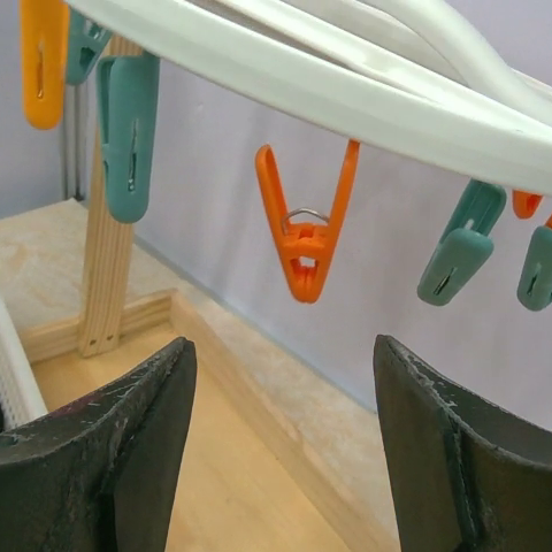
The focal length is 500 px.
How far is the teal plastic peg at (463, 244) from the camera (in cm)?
16.7
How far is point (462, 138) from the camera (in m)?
0.143
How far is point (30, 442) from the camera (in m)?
0.072
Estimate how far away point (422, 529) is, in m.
0.095
